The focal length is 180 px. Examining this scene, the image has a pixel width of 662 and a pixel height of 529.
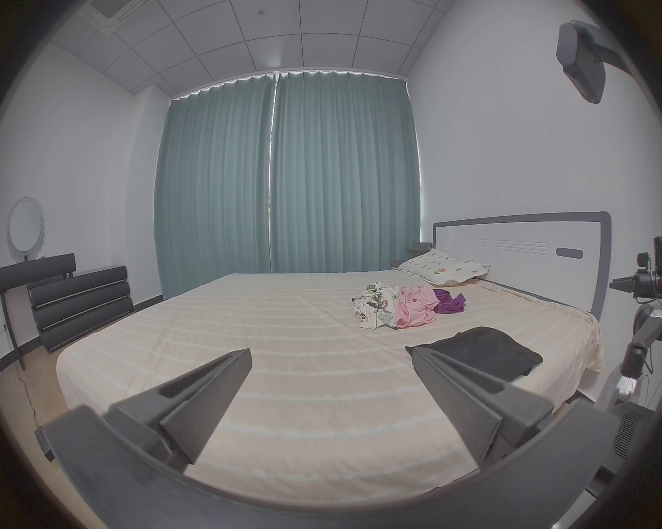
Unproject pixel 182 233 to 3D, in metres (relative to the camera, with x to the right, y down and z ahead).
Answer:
(-1.769, -0.376, 1.752)

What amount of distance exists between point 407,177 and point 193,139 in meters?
2.641

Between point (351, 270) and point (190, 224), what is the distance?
1949mm

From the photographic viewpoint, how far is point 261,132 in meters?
1.650

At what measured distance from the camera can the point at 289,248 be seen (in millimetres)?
1872

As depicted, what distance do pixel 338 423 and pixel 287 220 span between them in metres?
1.808

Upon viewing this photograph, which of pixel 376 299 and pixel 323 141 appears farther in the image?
pixel 323 141

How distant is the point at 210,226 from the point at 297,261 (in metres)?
1.081

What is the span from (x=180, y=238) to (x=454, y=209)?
290.5cm

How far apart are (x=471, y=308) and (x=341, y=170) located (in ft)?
5.666

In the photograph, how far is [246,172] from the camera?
1.715 m

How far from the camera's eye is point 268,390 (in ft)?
1.007

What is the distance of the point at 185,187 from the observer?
1674mm

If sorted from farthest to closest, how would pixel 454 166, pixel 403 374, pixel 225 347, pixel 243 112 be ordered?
1. pixel 243 112
2. pixel 454 166
3. pixel 225 347
4. pixel 403 374

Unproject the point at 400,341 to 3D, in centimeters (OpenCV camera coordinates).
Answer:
(20.6, 22.5, 48.4)

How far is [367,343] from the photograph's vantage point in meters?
0.481

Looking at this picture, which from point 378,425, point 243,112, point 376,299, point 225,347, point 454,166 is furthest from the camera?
point 243,112

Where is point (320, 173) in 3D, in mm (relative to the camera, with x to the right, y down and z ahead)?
(-103, -973, 1774)

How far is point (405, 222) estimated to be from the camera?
6.349 feet

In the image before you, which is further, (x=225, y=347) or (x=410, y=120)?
(x=410, y=120)

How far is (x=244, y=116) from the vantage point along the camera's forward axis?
1.600 meters

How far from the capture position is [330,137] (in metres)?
1.718
